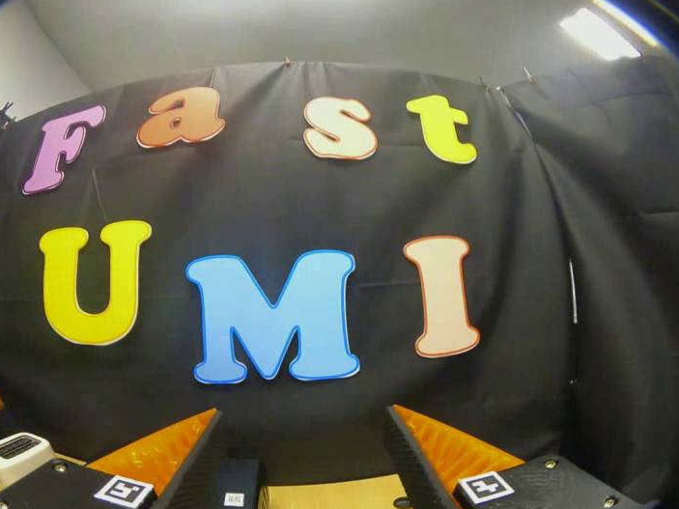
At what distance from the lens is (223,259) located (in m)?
0.575

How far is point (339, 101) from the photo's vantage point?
74.3 cm

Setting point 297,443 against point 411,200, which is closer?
point 297,443

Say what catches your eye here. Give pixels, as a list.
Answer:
- white toaster (13, 452)

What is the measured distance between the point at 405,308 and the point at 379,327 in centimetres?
7.4

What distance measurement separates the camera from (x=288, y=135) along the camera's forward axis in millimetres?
676

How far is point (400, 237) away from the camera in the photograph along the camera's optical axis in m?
0.669

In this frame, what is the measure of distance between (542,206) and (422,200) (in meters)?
0.371

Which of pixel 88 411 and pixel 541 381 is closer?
pixel 88 411

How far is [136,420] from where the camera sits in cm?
46.3

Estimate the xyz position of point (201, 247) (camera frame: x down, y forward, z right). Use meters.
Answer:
(-0.020, 0.570, -0.273)

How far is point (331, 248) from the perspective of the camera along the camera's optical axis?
63.2 cm

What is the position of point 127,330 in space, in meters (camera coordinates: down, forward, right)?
(0.168, 0.497, -0.425)

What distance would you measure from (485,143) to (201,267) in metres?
0.845

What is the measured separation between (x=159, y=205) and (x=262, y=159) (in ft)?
0.822

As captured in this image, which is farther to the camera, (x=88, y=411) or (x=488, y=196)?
(x=488, y=196)

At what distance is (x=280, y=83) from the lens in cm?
72.5

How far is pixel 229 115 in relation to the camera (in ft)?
2.146
